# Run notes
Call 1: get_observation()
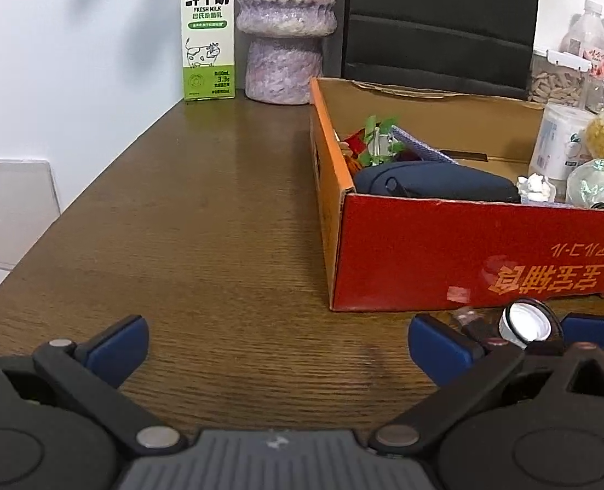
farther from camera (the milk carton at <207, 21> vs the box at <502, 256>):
The milk carton
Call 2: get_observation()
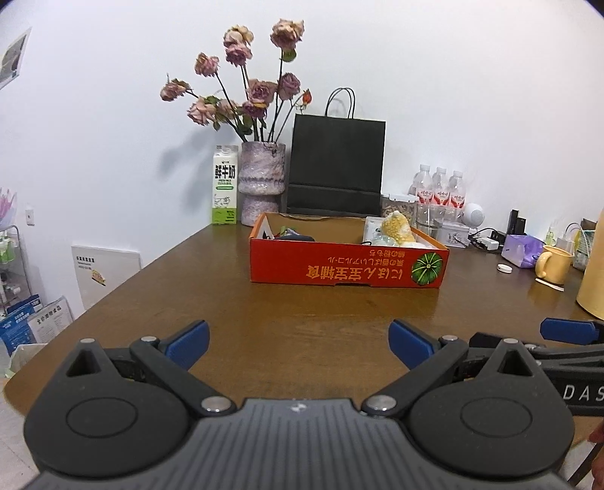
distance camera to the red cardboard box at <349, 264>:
43.1 centimetres
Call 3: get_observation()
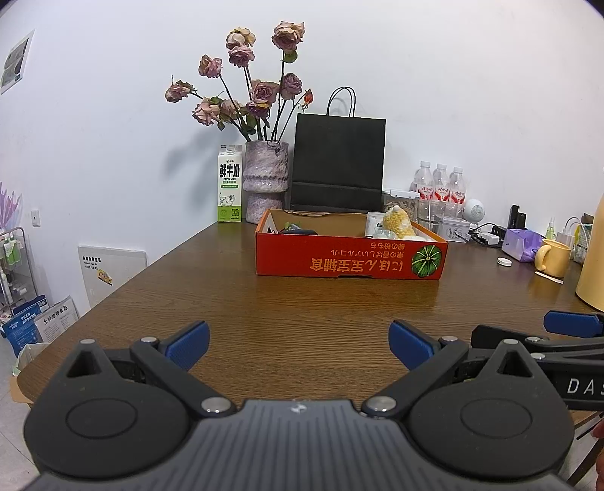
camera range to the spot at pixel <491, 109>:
74.3 centimetres
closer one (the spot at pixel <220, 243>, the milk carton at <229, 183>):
The spot at pixel <220, 243>
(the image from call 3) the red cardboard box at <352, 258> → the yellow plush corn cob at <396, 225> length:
14.9 centimetres
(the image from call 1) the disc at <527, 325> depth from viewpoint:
19.6 centimetres
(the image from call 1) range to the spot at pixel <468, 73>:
48.1 centimetres
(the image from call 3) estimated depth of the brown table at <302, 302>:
37.8 centimetres
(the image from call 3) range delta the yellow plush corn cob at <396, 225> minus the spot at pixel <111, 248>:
-48.1 centimetres
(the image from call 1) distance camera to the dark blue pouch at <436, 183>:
20.1 centimetres
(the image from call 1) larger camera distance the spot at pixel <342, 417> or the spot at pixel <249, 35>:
The spot at pixel <249, 35>
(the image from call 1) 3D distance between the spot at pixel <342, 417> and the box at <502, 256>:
11.3 centimetres
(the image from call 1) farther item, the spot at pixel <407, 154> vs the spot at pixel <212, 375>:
The spot at pixel <407, 154>
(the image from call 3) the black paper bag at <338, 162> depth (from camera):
76.1 centimetres
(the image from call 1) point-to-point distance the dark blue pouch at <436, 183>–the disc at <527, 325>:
9.3 centimetres
